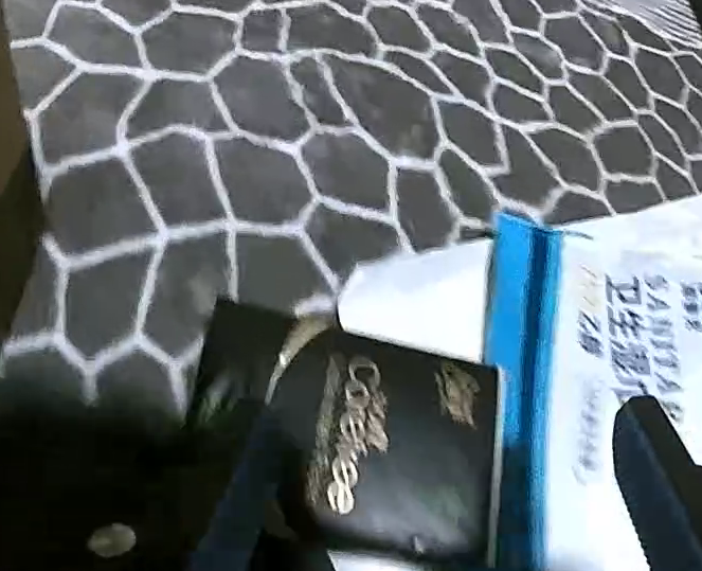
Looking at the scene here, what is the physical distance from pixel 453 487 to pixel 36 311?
4.32 inches

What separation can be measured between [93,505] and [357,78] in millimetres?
158

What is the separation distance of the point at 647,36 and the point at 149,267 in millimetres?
269

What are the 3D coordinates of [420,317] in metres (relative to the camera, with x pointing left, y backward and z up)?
(-0.019, -0.179, -0.009)

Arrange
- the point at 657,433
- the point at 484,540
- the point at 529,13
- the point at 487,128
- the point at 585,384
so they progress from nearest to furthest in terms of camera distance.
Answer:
the point at 657,433 → the point at 484,540 → the point at 585,384 → the point at 487,128 → the point at 529,13

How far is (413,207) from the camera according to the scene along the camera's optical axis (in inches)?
7.96

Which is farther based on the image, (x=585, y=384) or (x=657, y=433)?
(x=585, y=384)

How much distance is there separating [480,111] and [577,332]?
0.098m

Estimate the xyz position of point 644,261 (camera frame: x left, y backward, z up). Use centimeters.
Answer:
(-9.1, -18.9, 0.7)

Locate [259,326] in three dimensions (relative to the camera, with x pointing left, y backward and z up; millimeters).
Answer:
(20, -143, -9)

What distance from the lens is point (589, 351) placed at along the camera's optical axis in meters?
0.167

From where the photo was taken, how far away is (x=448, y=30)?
24.4 cm

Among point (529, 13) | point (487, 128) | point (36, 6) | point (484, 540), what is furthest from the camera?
point (529, 13)

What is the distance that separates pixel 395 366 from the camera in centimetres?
14.6

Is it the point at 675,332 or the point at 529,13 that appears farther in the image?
the point at 529,13

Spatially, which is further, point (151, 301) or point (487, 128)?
point (487, 128)

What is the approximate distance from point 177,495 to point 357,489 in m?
0.053

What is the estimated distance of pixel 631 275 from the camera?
0.606 ft

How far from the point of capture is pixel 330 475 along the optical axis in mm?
132

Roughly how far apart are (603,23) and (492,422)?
22.8 cm

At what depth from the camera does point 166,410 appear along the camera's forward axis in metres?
0.154

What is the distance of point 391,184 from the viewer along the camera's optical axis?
203mm

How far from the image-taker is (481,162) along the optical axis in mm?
218
